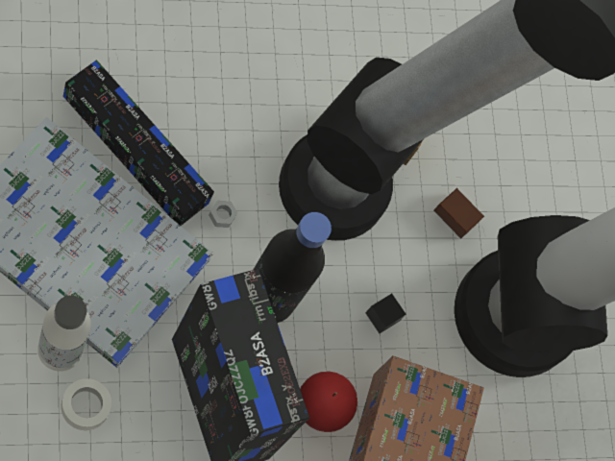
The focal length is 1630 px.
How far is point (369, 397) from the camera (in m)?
1.715
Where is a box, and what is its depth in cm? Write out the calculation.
Location: (137, 143)
Opposite edges: (76, 74), (198, 211)
Apparent size = √((198 - 76)² + (211 - 74)²) = 183 px
Actual size ≈ 19.7 cm
Depth = focal length · actual size / apparent size = 1630 · 19.7 / 183 = 175.5 cm
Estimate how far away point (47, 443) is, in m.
1.644
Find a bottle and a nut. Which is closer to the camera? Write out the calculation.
Bottle: pixel (294, 263), depth ≈ 158.0 cm
Nut: pixel (226, 206), depth ≈ 175.7 cm
Compare the depths: 158.0 < 175.7
Answer: bottle
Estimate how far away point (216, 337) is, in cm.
151.2
